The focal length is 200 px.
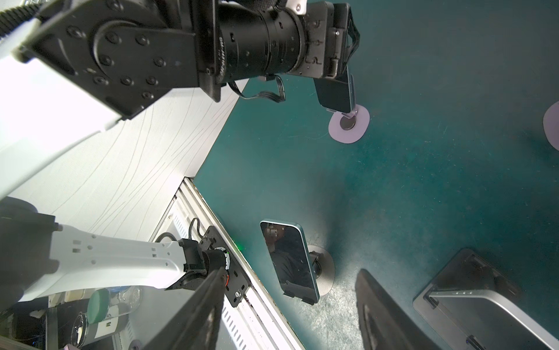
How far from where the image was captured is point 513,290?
24.6 centimetres

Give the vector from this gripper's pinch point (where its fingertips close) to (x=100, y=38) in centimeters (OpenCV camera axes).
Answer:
(-10.5, -11.9, 1.5)

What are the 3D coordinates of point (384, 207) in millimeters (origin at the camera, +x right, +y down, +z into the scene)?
(169, 64, 350)

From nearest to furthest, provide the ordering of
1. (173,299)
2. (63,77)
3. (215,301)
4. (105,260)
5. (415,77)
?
(215,301) → (63,77) → (105,260) → (415,77) → (173,299)

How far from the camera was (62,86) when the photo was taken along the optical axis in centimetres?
11.7

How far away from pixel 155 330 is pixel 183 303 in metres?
0.146

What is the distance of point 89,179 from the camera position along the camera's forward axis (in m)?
0.502

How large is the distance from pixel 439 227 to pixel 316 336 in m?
0.278

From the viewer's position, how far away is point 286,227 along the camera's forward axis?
0.272 metres

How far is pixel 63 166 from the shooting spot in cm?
45.6

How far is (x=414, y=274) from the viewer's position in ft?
1.010

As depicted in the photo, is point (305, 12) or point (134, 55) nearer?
point (134, 55)

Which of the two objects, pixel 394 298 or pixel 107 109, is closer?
pixel 107 109

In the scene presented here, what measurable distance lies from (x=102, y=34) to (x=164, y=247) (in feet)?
1.131

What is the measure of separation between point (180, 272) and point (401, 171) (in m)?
0.433

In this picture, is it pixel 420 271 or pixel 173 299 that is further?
pixel 173 299

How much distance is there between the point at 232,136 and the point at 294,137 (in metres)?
0.227

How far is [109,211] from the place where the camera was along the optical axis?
57.3 cm

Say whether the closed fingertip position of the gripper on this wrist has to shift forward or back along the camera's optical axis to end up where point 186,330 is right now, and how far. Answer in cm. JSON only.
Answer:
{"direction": "back", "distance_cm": 3.3}

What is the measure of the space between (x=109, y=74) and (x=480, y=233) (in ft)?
1.440

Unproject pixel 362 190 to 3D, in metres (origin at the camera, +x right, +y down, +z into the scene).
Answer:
(0.139, 0.039, 0.376)

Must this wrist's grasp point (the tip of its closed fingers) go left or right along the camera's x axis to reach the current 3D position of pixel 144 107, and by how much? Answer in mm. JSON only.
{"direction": "left", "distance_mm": 105}

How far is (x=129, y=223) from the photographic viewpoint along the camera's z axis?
63.6 centimetres

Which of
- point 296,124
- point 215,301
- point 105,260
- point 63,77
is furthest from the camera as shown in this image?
point 296,124

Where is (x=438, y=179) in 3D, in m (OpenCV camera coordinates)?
(0.241, 0.017, 0.320)

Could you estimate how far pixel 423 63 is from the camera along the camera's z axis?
372 mm

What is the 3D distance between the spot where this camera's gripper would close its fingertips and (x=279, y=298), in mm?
377
